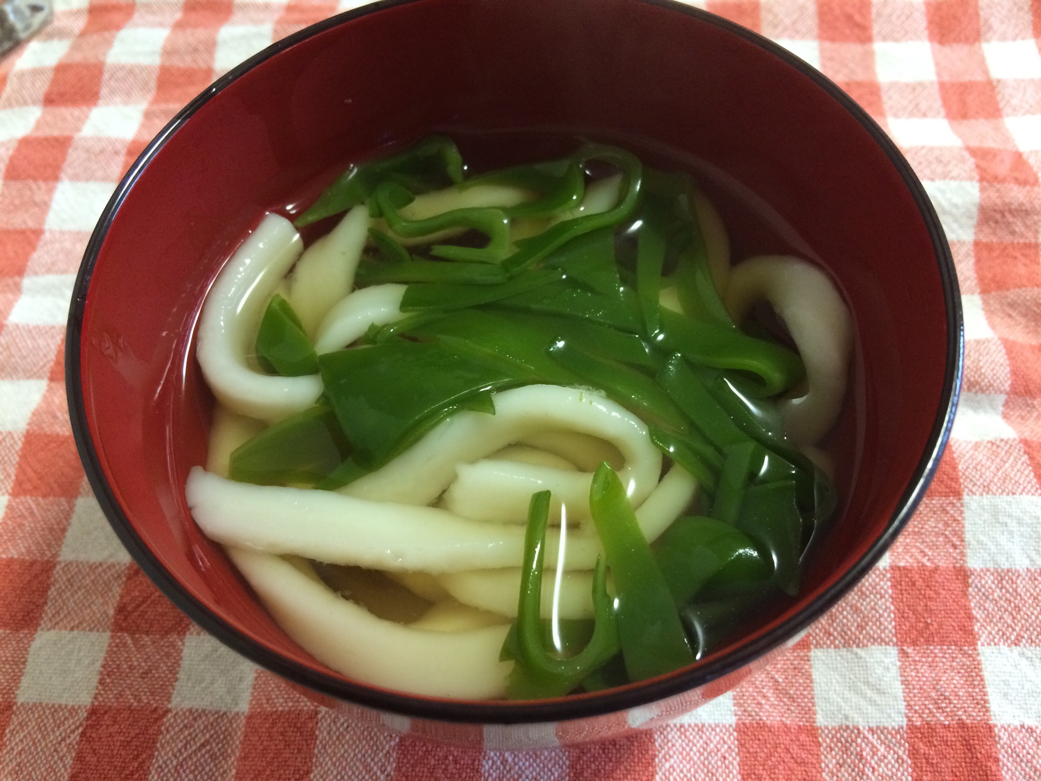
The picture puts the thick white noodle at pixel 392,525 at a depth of fourteen centimetres.
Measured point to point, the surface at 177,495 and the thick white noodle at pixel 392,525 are three centimetres apart.
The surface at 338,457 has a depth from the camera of fifteen centimetres.
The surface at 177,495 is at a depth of fifteen centimetres.
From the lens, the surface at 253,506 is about fourteen centimetres away.
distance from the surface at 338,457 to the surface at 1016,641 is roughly nine centimetres
